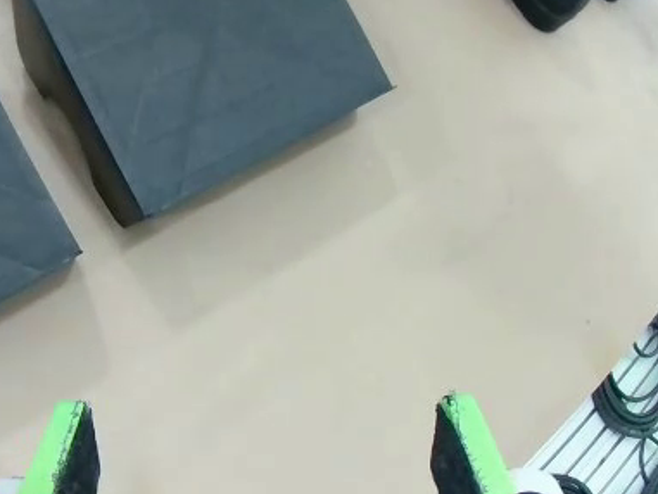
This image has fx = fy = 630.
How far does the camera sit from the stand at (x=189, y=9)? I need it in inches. ~15.4 in
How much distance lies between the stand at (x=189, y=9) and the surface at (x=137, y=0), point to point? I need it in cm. ~3.6 cm
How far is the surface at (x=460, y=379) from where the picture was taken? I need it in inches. ~18.9 in
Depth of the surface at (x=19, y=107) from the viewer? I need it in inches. ~16.4 in
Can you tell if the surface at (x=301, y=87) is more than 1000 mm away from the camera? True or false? False
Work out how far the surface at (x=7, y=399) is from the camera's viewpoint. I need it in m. ~0.362 m
